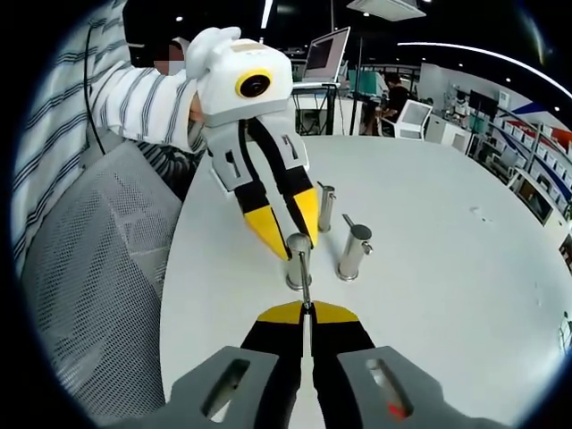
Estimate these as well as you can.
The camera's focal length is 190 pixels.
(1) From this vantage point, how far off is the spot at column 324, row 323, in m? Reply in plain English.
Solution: Measured from the camera, the spot at column 324, row 323 is 0.084 m away.
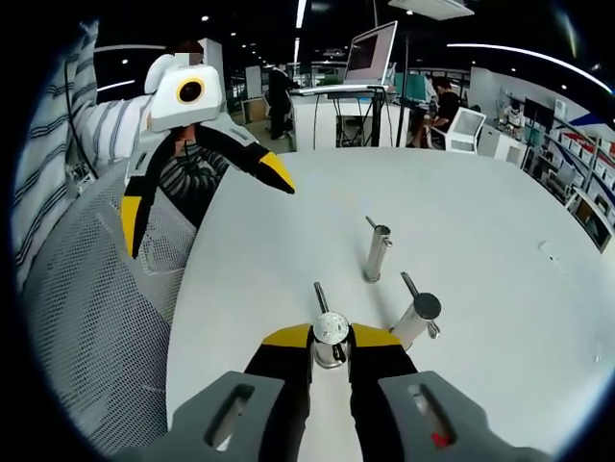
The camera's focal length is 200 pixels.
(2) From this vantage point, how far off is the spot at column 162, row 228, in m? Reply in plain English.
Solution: Measured from the camera, the spot at column 162, row 228 is 0.218 m away.
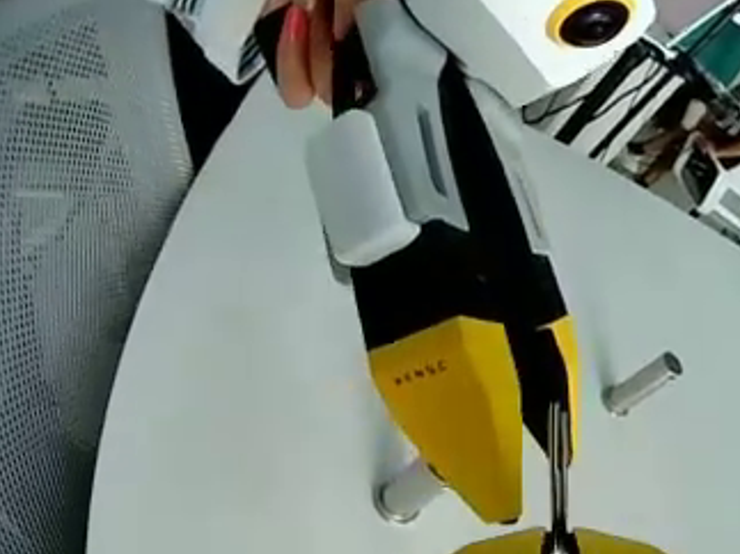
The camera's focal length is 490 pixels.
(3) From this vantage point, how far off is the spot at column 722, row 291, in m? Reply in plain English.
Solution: Measured from the camera, the spot at column 722, row 291 is 0.533 m away.
